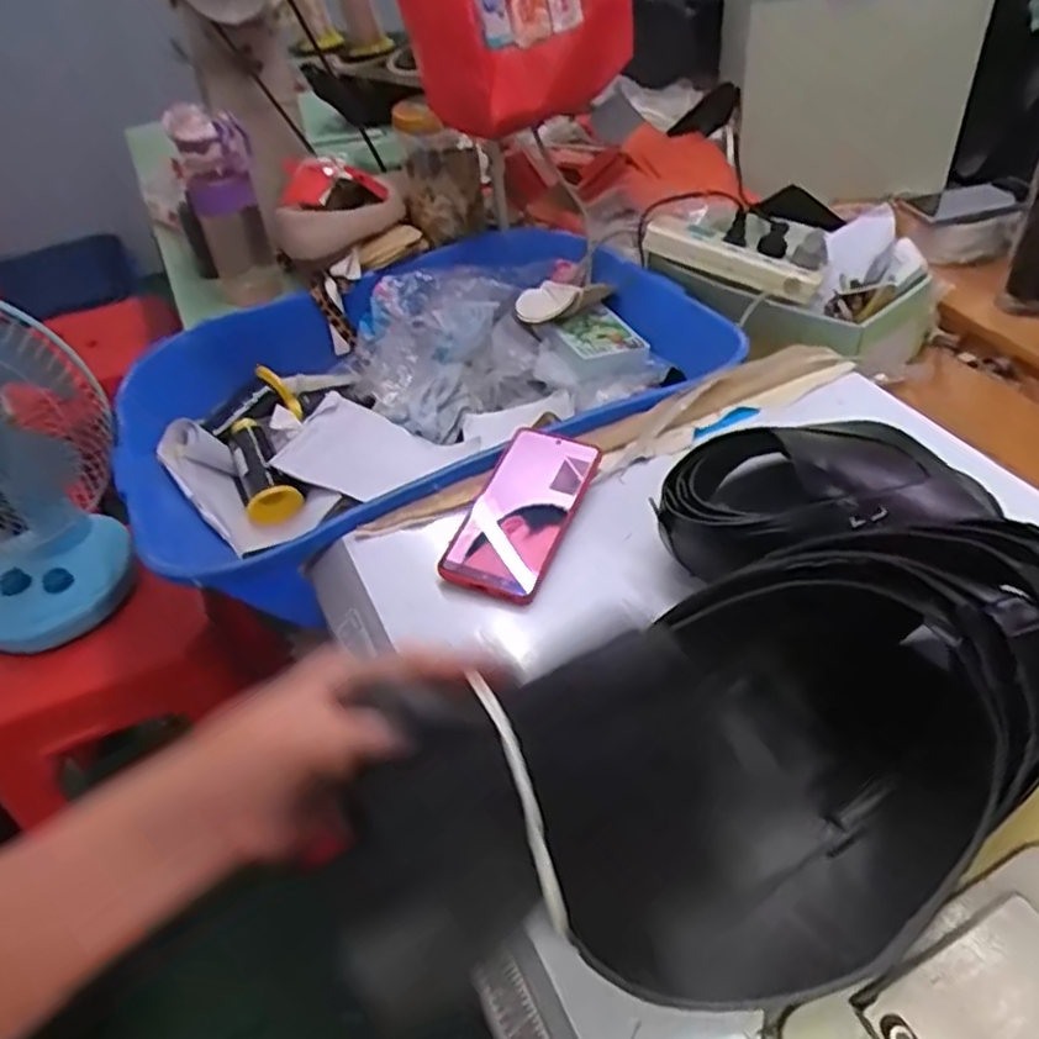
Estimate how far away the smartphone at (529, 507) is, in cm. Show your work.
Edges: (559, 436), (481, 592)
Real size parallel to the image plane ≈ 14.2 cm
Size in the image = √((559 − 481)² + (592 − 436)²) = 174 px
Focal length ≈ 790 px
Distance = focal length × real size / size in the image = 790 × 14.2 / 174 = 64.5 cm
